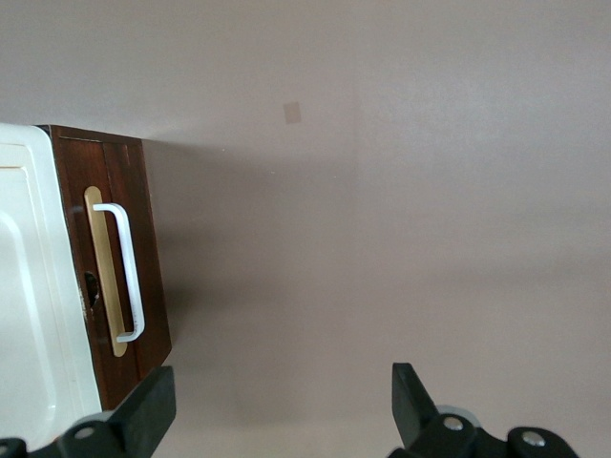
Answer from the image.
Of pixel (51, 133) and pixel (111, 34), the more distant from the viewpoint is pixel (111, 34).
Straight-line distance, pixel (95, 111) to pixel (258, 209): 11.1 inches.
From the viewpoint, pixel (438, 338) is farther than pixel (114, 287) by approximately 7.4 inches.
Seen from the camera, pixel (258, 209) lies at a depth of 22.9 inches.
